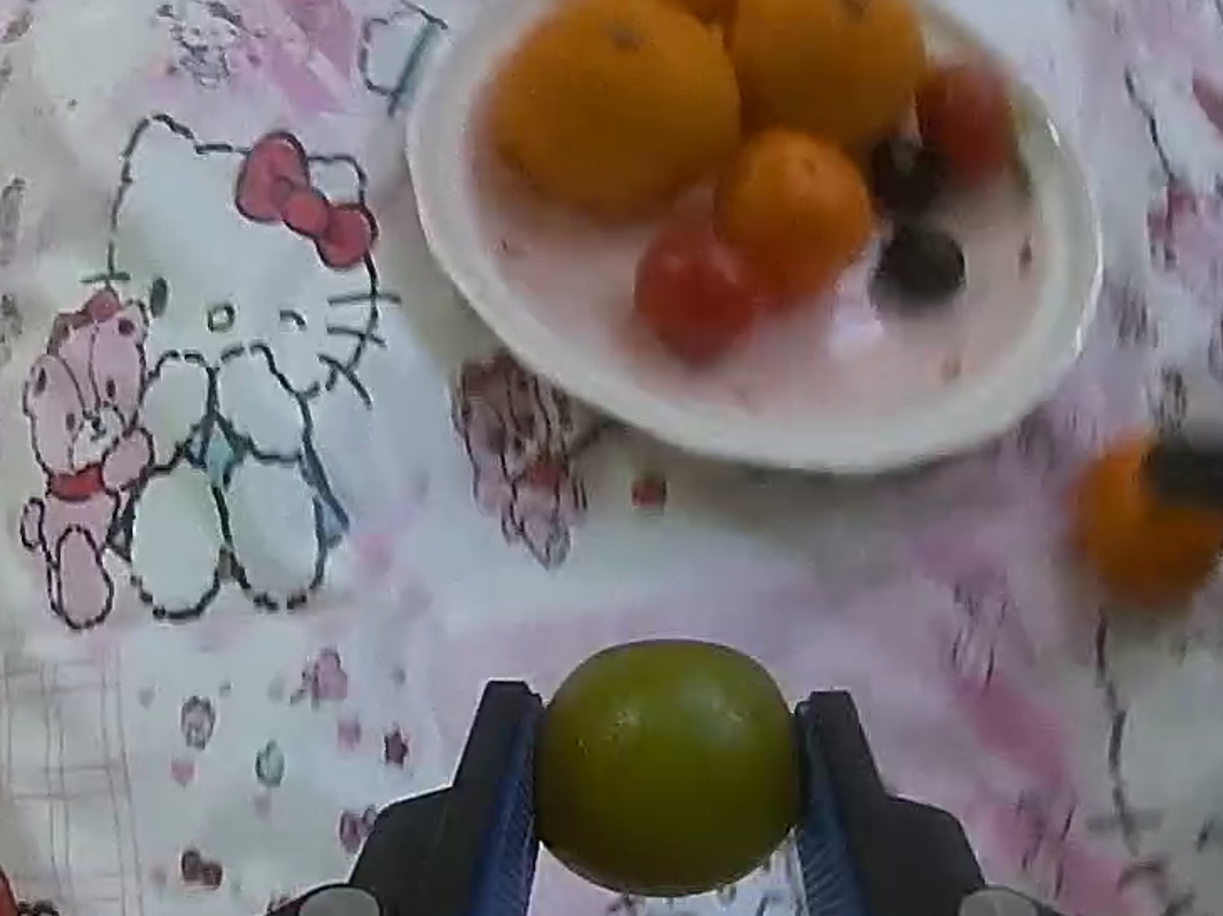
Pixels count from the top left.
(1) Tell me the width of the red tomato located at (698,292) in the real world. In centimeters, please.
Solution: Approx. 2.8 centimetres.
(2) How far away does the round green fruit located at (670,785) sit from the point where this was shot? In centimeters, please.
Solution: Approx. 10.5 centimetres.
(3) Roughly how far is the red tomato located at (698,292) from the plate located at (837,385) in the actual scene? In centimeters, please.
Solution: Approx. 4.6 centimetres.
